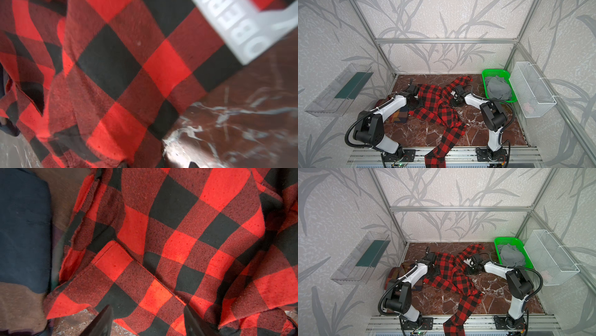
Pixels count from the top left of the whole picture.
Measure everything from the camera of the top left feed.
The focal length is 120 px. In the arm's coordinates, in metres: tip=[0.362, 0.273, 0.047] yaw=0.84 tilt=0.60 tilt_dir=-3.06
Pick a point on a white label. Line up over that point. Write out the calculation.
White label: at (254, 28)
Spot straight below the gripper: (169, 148)
Offset right in the picture ≈ 0.067 m
Offset up in the picture ≈ 0.100 m
Picture right, in the arm's axes = (cos(yaw), sin(yaw)) = (cos(0.84), sin(0.84)) = (0.667, 0.745)
Picture up, in the arm's axes = (-sin(yaw), cos(yaw)) = (-0.745, 0.667)
Move = offset right × picture right + offset up × picture up = 0.067 × (0.667, 0.745) + 0.100 × (-0.745, 0.667) = (-0.030, 0.117) m
Target = tip + move = (0.362, 0.273) + (-0.030, 0.117) = (0.332, 0.390) m
Length of the move = √((-0.030)² + 0.117²) = 0.121 m
Lined up to begin with (within 0.02 m)? 0.121 ≥ 0.02, so no
